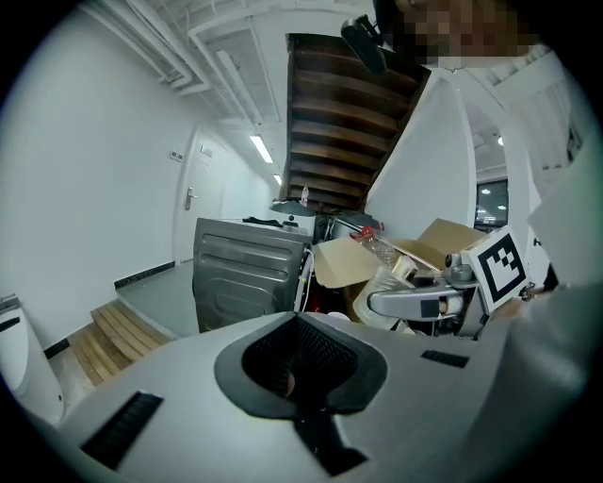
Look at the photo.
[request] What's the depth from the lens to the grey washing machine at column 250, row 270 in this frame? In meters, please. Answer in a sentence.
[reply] The camera sees the grey washing machine at column 250, row 270 at a depth of 0.58 m.
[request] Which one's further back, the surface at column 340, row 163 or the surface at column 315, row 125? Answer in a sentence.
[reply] Of the surface at column 340, row 163 and the surface at column 315, row 125, the one sitting further away is the surface at column 340, row 163.
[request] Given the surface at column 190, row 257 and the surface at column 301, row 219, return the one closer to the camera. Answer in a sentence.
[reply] Of the surface at column 190, row 257 and the surface at column 301, row 219, the one in front from the camera's view is the surface at column 301, row 219.
